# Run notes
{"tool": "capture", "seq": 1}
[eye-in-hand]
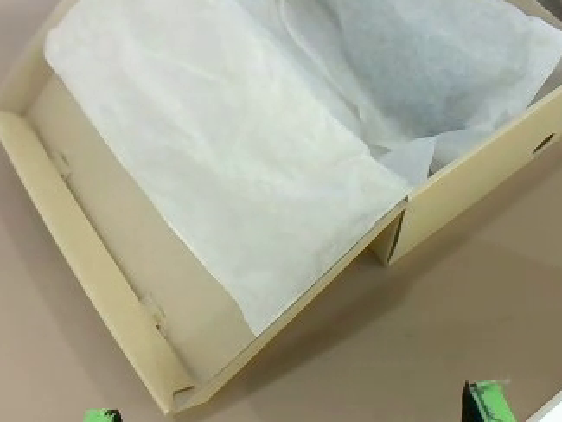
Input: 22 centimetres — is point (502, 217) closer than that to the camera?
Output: no
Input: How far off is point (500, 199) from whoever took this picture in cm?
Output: It's roughly 49.3 centimetres from the lens.
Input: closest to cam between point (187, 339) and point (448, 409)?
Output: Point (448, 409).
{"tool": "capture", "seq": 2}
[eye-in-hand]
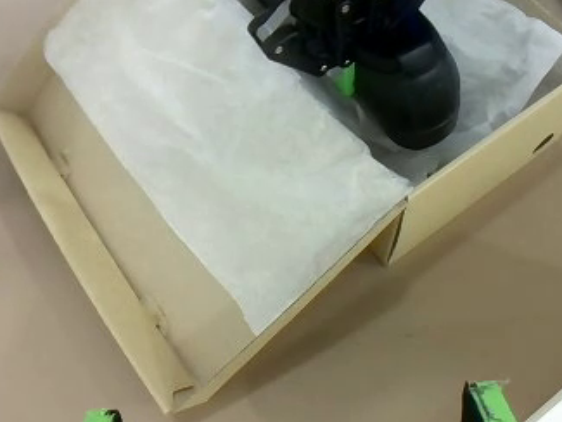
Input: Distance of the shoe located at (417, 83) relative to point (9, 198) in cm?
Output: Around 41.7 centimetres, point to point.
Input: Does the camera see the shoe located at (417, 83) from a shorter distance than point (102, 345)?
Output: yes
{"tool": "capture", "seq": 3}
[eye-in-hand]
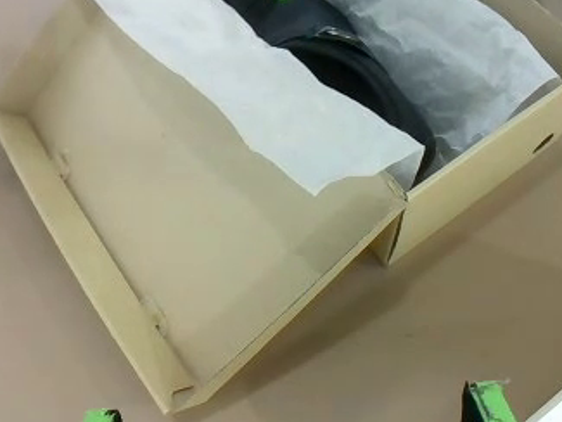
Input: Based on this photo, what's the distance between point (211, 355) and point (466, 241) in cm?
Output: Somewhere around 21.7 centimetres.
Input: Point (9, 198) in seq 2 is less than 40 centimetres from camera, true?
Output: no
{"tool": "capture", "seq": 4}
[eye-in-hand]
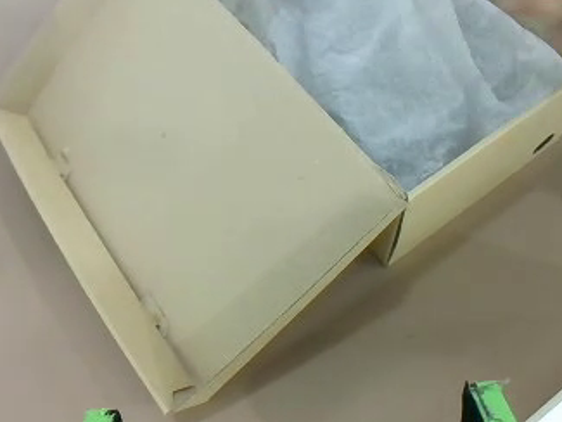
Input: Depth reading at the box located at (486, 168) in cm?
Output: 42.9 centimetres.
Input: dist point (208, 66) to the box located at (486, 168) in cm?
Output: Somewhere around 21.1 centimetres.
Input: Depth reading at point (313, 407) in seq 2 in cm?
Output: It's 43.7 centimetres away.
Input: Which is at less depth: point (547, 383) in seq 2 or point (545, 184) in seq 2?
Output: It looks like point (547, 383) in seq 2 is nearer.
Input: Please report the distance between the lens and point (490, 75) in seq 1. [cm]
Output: It's roughly 43.3 centimetres from the lens.
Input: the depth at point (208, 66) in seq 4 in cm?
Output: I'd estimate 44.3 centimetres.
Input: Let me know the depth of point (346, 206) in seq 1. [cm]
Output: I'd estimate 38.8 centimetres.
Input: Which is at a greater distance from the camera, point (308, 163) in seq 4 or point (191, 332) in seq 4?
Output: I think point (191, 332) in seq 4.
